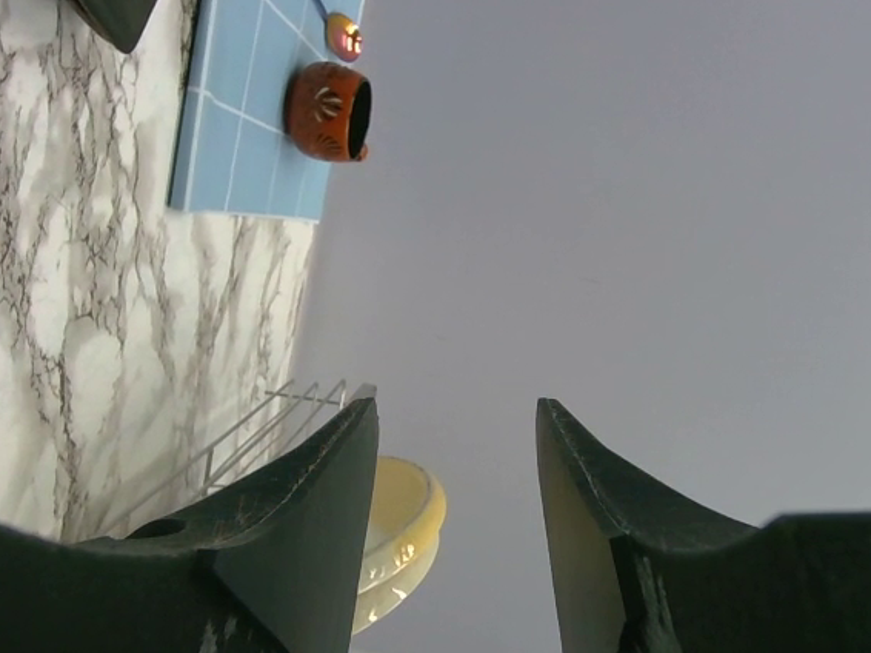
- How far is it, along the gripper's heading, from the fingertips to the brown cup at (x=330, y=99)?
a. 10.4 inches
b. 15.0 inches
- b
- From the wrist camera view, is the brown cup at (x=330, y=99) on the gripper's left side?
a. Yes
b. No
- a
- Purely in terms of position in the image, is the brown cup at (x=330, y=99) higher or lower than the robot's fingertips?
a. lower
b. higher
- b
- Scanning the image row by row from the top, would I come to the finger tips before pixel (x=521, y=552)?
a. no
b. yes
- b
